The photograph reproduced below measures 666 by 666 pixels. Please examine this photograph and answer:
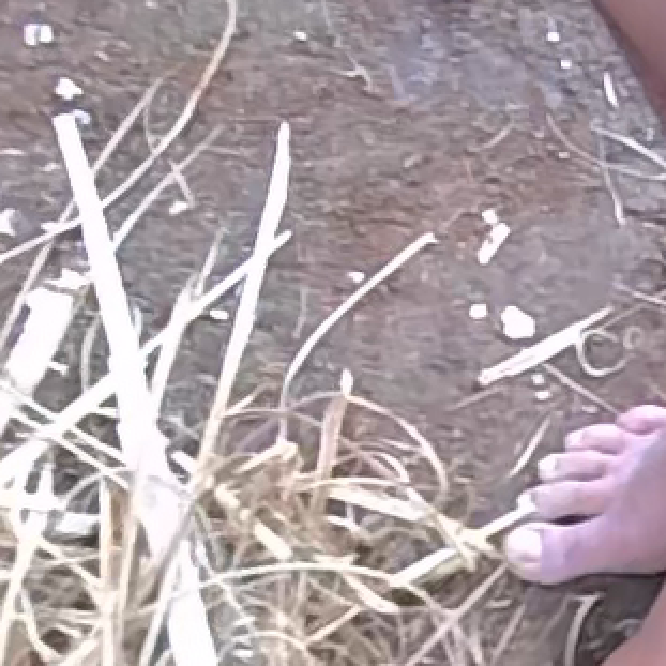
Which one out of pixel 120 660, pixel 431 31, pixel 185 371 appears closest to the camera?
pixel 120 660

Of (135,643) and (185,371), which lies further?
(185,371)

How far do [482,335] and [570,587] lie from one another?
0.454 ft

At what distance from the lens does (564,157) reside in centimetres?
70.8

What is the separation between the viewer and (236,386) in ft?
2.15

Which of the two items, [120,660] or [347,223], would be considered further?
[347,223]

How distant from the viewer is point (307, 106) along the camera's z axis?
2.390ft

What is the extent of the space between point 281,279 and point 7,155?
0.19 m

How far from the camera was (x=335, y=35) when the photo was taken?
0.75 meters

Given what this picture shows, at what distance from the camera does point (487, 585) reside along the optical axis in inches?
23.68

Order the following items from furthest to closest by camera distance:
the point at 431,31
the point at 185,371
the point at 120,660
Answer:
1. the point at 431,31
2. the point at 185,371
3. the point at 120,660

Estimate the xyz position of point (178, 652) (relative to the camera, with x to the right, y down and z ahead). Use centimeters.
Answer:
(-6.6, 13.8, 56.8)

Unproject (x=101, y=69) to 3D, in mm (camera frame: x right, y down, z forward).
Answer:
(-140, -160, 756)

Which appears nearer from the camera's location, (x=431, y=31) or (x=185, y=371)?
(x=185, y=371)

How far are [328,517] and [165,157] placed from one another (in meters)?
0.24

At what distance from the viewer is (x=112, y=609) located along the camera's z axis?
567 millimetres

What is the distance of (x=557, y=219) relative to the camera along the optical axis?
69.0 centimetres

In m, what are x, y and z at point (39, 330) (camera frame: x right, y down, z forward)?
(-0.154, -0.003, 0.678)

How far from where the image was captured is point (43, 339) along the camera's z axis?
677 millimetres

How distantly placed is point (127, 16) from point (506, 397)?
1.132 feet

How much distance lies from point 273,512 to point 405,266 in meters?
0.16

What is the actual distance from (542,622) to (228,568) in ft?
0.51

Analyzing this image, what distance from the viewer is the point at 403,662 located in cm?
58.8
